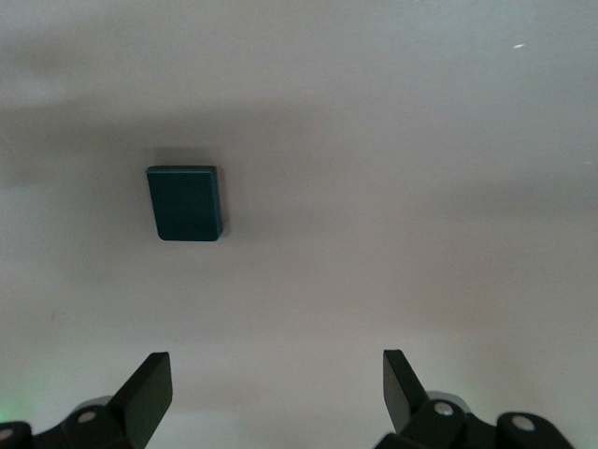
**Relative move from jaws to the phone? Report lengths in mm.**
110 mm left, 57 mm up, 230 mm forward

